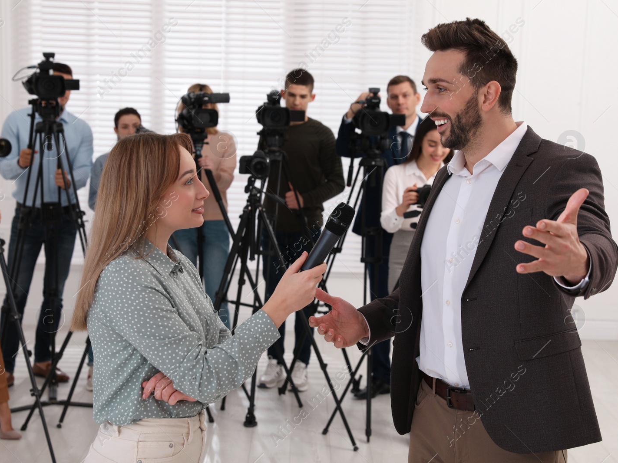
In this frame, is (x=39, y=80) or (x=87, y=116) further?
(x=87, y=116)

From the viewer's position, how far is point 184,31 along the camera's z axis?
457cm

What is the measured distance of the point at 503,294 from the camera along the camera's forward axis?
1.19m

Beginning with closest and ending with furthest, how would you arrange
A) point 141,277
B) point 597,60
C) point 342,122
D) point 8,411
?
1. point 141,277
2. point 8,411
3. point 342,122
4. point 597,60

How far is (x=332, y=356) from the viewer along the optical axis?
13.5 feet

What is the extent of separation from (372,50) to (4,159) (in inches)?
112

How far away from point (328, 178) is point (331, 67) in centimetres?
154

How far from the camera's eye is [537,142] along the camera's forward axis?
4.20 feet

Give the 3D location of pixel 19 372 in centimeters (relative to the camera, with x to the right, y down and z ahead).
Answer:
(-185, 90, 357)

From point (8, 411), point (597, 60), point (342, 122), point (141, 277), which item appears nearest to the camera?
point (141, 277)

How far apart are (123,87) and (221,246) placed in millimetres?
2003

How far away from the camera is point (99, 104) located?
15.1ft

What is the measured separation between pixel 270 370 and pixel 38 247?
5.29 feet

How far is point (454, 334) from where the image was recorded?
1.33 m

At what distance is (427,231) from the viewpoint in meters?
1.45

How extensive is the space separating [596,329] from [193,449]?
421 centimetres

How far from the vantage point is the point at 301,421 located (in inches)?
118

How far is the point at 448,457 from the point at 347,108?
143 inches

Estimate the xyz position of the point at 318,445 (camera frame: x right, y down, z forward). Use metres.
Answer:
(0.05, 1.06, 2.75)

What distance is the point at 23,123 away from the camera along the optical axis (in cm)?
354

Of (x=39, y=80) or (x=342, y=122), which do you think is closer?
(x=39, y=80)

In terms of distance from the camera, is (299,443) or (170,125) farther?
(170,125)

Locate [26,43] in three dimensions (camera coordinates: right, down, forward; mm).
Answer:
(-2312, -1540, 4571)
